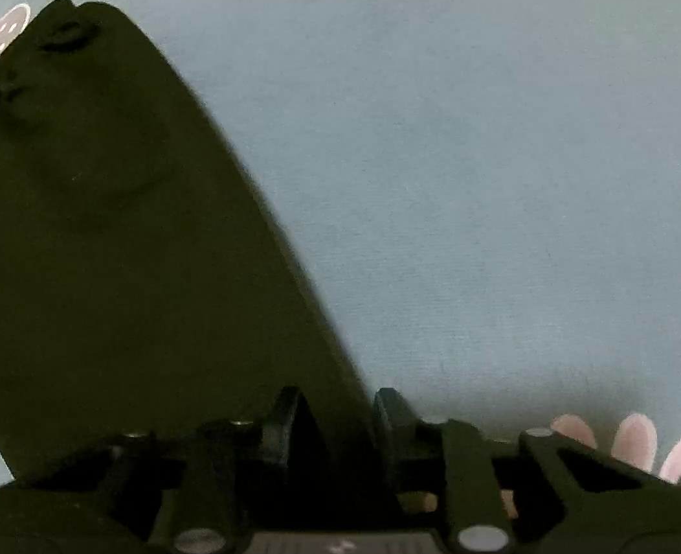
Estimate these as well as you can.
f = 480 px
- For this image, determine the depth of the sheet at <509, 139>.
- 175 mm.
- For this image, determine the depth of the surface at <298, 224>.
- 185 mm.
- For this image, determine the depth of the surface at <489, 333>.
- 162 mm.
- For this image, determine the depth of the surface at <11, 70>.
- 218 mm.
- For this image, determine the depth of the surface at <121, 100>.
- 194 mm.
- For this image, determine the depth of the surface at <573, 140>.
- 170 mm.
